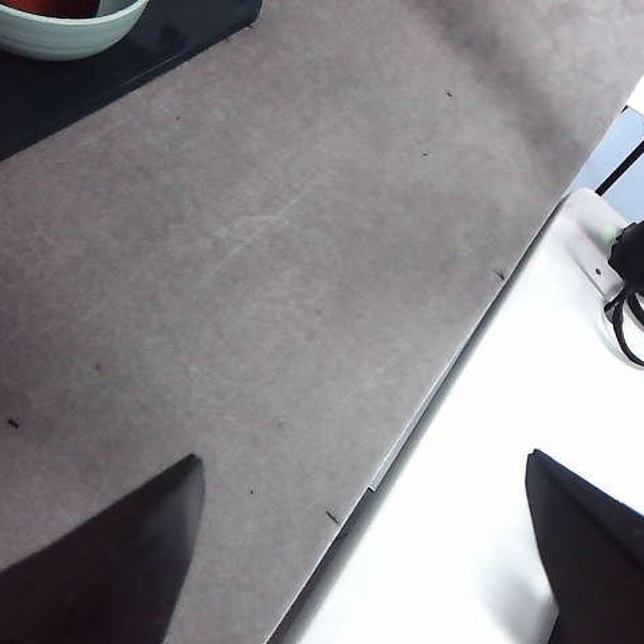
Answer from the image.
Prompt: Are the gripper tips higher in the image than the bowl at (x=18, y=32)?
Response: No

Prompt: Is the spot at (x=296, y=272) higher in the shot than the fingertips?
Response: Yes

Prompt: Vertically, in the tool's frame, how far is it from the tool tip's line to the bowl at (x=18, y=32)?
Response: Up by 9.9 cm

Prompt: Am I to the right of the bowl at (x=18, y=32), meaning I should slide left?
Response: Yes

